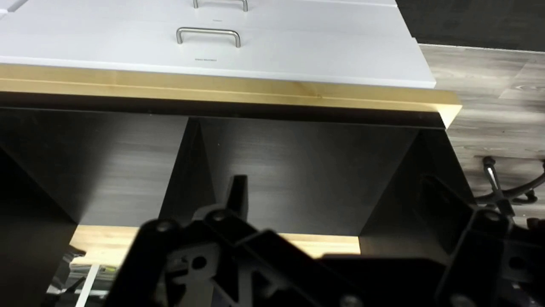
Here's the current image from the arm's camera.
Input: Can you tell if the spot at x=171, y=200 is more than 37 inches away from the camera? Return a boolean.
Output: false
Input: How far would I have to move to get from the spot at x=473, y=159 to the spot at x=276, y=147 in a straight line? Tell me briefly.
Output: Approximately 79.6 inches.
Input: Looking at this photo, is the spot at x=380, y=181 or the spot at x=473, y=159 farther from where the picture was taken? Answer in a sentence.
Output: It's the spot at x=473, y=159.
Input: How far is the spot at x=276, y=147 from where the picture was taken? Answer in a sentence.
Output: The spot at x=276, y=147 sits about 20.7 inches away.
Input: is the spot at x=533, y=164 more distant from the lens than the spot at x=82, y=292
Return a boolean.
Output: false
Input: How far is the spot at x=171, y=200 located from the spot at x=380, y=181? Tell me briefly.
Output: Around 15.2 inches.
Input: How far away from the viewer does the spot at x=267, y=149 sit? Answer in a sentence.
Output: Its depth is about 20.8 inches.
